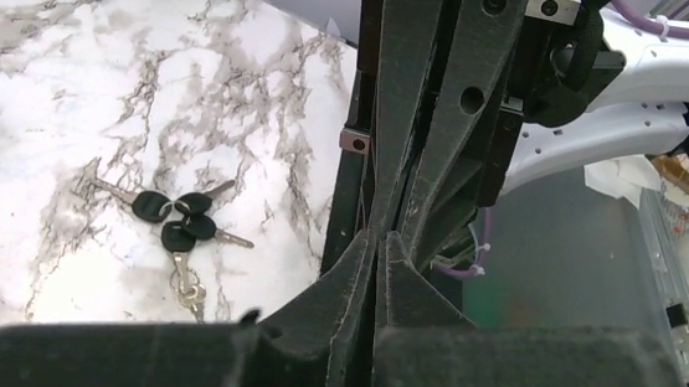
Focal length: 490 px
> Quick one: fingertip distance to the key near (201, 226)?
302 millimeters
